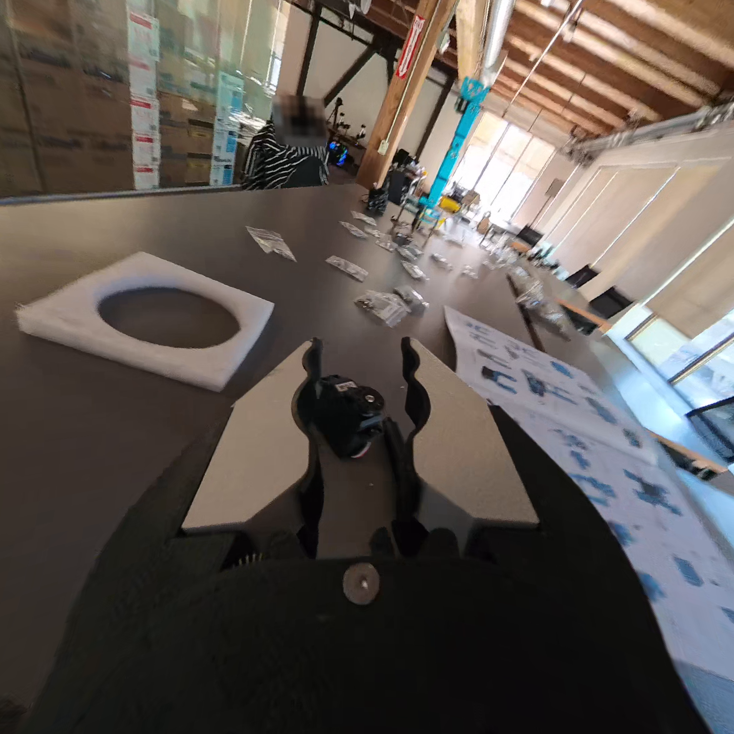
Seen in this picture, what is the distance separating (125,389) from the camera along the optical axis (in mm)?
183

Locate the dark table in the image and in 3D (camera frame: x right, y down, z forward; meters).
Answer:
(117, 418), at (-0.136, 0.028, 0.170)

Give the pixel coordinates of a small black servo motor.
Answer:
[343,414]

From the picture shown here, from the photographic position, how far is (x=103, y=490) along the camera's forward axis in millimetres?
144

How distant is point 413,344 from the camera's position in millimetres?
126

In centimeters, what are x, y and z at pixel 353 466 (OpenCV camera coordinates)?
(-0.9, 6.7, 20.9)

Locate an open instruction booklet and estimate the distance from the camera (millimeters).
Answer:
[557,398], 392 millimeters

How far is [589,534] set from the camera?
0.06 m

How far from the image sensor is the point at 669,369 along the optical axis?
12.769 ft

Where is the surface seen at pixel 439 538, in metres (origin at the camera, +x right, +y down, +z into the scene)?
(0.014, 0.033, 0.059)

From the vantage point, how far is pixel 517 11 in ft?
14.90

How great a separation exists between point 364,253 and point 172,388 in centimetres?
43.2

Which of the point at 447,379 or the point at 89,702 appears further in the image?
the point at 447,379

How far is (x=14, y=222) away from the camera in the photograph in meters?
0.25

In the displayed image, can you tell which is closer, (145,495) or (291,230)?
(145,495)

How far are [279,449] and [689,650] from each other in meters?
0.32

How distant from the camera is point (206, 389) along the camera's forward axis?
20.6cm

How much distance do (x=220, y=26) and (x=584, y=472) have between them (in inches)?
162.82

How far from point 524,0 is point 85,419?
641.9 centimetres

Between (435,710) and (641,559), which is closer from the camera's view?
(435,710)

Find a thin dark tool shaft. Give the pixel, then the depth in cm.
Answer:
(395, 450), 22.8 cm
